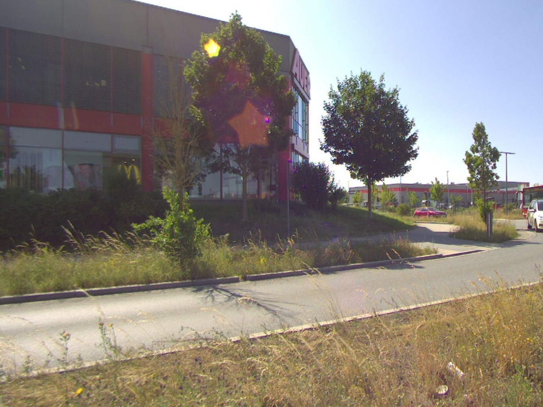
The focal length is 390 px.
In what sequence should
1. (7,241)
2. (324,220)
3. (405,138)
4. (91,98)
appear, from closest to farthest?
(7,241), (324,220), (405,138), (91,98)

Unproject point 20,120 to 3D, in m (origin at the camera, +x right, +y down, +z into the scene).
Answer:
(-12.04, -3.88, 20.52)

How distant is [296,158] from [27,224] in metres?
18.1

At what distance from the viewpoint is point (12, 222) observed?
42.7 ft

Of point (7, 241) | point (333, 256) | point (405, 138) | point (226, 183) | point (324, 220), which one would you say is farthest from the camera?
point (226, 183)

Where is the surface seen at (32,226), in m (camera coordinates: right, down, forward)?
(-7.85, 0.71, 13.96)

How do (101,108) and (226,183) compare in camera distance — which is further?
(226,183)

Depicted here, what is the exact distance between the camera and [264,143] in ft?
57.8

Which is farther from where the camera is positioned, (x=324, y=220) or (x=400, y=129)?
(x=400, y=129)

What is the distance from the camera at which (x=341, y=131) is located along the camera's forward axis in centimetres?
2027

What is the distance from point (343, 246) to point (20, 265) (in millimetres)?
8100

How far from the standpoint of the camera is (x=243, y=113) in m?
18.3

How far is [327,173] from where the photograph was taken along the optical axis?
23.9m

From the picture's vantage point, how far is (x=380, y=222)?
2124 centimetres

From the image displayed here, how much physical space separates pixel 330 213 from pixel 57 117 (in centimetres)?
1509

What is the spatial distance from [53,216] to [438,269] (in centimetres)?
1177

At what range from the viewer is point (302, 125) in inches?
1222

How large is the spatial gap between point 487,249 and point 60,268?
39.0 feet

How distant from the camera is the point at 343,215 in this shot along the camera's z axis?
21.7m

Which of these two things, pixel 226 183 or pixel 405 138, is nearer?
pixel 405 138

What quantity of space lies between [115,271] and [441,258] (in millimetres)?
8394

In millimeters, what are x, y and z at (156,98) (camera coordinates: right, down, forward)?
(-2725, -2444, 9831)

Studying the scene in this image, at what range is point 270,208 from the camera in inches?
863
